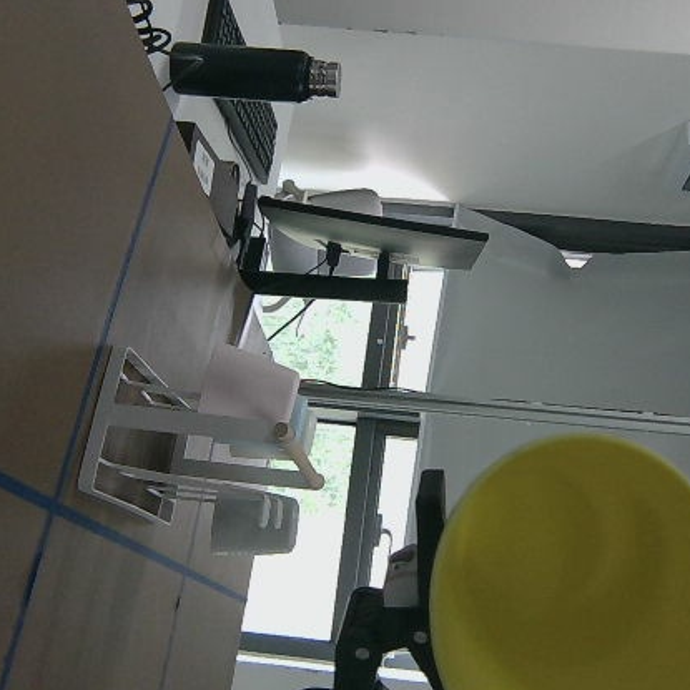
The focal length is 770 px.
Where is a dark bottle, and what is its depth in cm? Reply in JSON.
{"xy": [220, 72], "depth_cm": 104.0}
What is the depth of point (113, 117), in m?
0.663
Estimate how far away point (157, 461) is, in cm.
85.0
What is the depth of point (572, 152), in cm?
274.5
